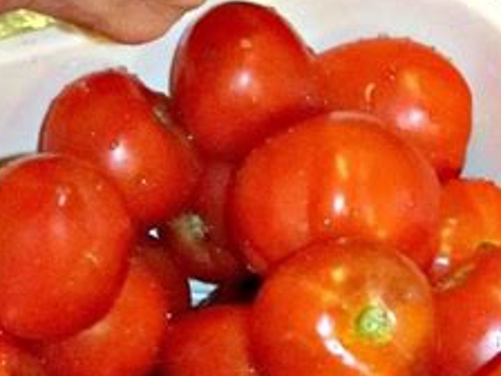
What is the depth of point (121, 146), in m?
0.72
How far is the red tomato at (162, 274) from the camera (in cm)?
73.4
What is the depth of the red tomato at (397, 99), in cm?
74.6
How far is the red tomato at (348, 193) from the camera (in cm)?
67.0
